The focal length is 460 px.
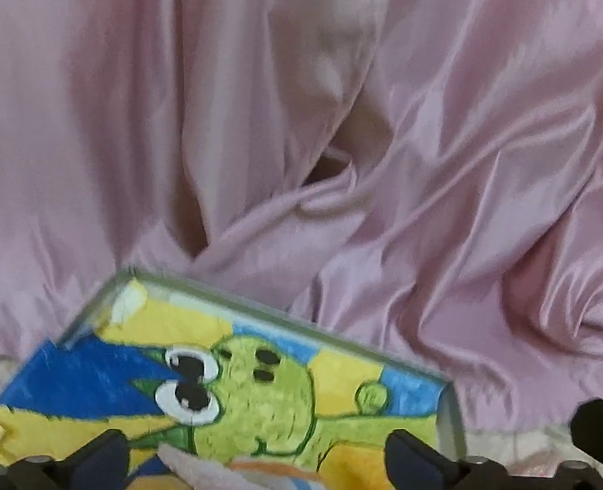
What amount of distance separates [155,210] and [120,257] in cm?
6.6

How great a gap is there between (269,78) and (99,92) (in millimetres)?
163

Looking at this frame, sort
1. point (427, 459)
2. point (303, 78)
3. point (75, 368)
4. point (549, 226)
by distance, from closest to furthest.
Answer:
point (427, 459)
point (75, 368)
point (303, 78)
point (549, 226)

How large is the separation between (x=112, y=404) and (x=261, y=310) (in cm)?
17.6

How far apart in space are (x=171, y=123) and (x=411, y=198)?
28.4 cm

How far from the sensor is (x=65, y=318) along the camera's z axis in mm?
408

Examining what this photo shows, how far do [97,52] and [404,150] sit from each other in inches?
13.28

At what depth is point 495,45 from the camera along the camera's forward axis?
1.500ft

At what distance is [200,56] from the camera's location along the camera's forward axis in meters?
0.395

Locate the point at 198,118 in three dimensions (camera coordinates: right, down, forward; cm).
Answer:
(-9.4, -12.2, 41.9)

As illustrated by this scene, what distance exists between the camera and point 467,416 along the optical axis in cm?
44.3

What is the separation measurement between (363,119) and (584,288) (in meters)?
0.364

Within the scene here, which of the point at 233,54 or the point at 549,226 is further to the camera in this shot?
the point at 549,226

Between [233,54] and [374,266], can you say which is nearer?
[233,54]

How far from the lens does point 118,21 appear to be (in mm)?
385

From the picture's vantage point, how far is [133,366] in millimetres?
376

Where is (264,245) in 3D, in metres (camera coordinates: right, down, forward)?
(-0.038, 0.001, 0.470)

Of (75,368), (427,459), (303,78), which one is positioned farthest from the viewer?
(303,78)

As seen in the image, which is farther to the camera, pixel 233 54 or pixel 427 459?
pixel 233 54

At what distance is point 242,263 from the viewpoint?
18.58 inches

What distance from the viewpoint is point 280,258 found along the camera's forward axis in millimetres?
474

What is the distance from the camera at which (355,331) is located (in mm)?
486

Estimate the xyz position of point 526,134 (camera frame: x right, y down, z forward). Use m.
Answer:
(0.258, -0.135, 0.477)
